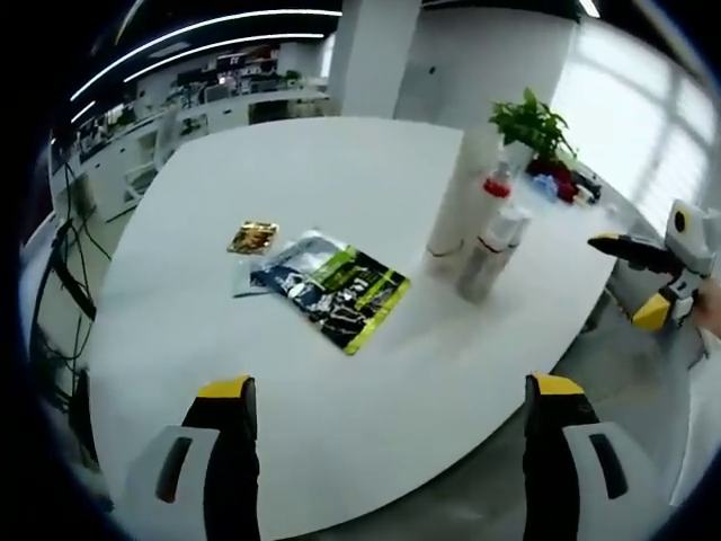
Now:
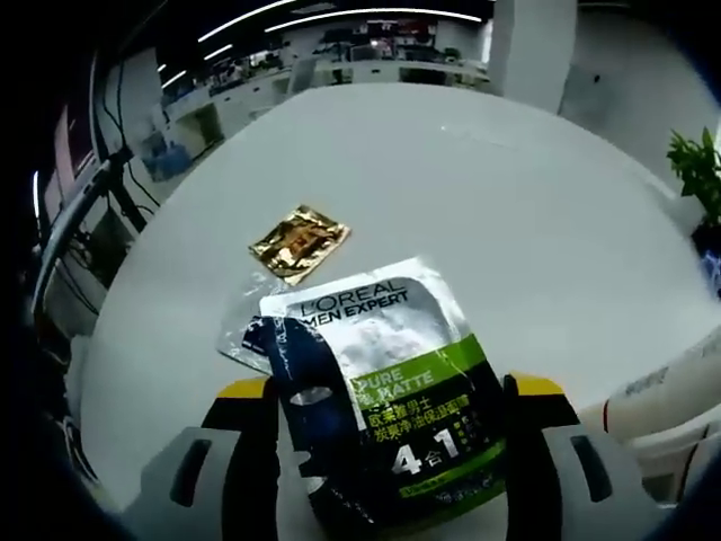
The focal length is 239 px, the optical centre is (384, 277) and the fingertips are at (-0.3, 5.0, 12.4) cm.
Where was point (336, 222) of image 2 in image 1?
[269, 224]
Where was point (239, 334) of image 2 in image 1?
[247, 283]
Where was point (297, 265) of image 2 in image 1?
[260, 247]
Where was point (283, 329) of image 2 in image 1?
[270, 271]
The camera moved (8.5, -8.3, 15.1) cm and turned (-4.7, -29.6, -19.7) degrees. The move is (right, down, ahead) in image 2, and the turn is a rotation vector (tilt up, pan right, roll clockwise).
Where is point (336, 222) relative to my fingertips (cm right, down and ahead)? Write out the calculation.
Match in image 1: (269, 224)
Lens distortion: too large to triangulate
Estimated depth ≈ 19.2 cm
Right of the camera ≈ -4.0 cm
Down from the camera ≈ -4.6 cm
Offset = (right, down, depth) - fingertips = (-4.0, -4.6, 19.2) - (-0.3, 5.0, 12.4) = (-3.7, -9.6, 6.8) cm
Between the fingers? no
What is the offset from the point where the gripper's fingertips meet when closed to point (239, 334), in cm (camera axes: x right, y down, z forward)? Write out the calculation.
Match in image 1: (247, 283)
Lens distortion: large, but it mostly cancels out here
Without the rotation = (247, 283) rotated by (4.7, 29.6, 19.7) degrees = (389, 243)
Disparity in x = 389 - 239 = 150 px
Pixels from centre = 389 - 384 = 5 px
Depth = (focal length · move right - pixels from centre · move ahead) / disparity = (239 · 8.5 - 5 · 15.1) / 150 = (2031.5 - 75.5) / 150 = 1956 / 150 = 13.0 cm
Right of the camera ≈ -9.3 cm
Down from the camera ≈ 3.6 cm
Offset = (right, down, depth) - fingertips = (-9.3, 3.6, 13.0) - (-0.3, 5.0, 12.4) = (-9.0, -1.4, 0.6) cm
Between the fingers? no
